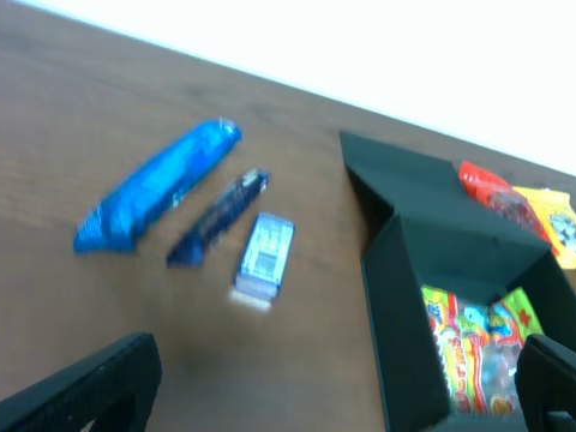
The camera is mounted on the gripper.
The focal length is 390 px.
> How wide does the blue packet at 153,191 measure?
45 millimeters
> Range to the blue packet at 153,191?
329 millimeters
